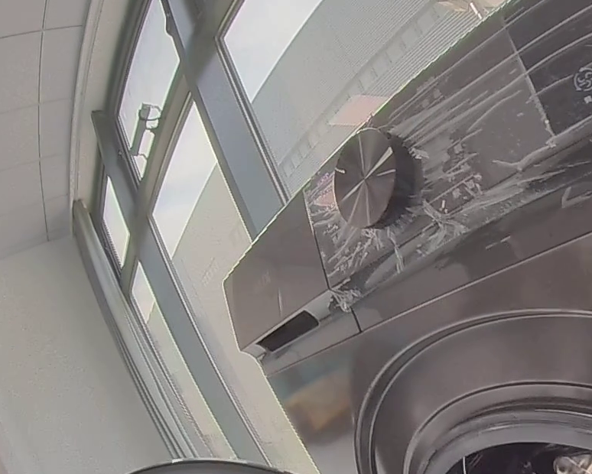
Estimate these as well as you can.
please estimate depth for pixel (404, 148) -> About 0.233 m
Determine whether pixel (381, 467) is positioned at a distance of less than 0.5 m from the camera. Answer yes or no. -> Yes
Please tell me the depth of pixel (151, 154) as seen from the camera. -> About 2.515 m
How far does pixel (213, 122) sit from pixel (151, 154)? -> About 1.090 m
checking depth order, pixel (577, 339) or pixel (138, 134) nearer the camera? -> Pixel (577, 339)
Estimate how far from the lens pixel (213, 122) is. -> About 1.577 m
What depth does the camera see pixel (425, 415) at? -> About 0.273 m
